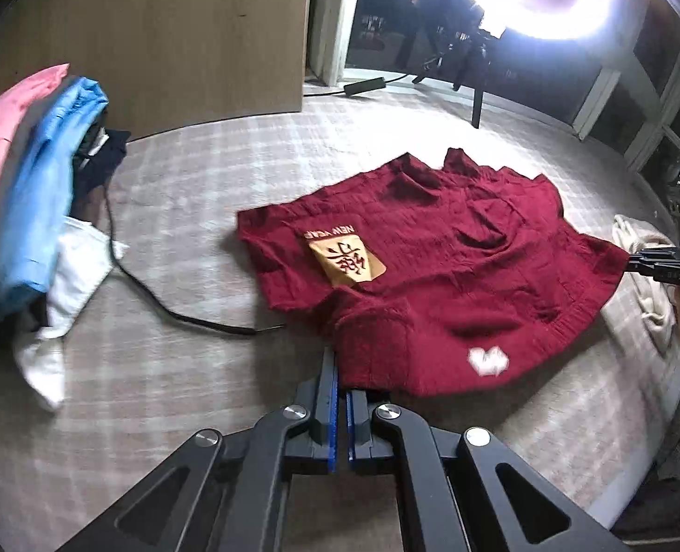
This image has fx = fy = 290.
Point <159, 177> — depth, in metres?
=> Somewhere near 0.250m.
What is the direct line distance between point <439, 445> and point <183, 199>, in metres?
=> Roughly 0.272m.
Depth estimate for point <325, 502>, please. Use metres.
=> Looks like 0.128m.
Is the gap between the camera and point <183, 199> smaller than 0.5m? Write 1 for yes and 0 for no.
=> 1
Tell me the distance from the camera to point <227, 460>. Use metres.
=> 0.060m from the camera.
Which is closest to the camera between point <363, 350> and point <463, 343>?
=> Point <363, 350> is nearer.
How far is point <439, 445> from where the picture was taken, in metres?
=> It's about 0.065m away.
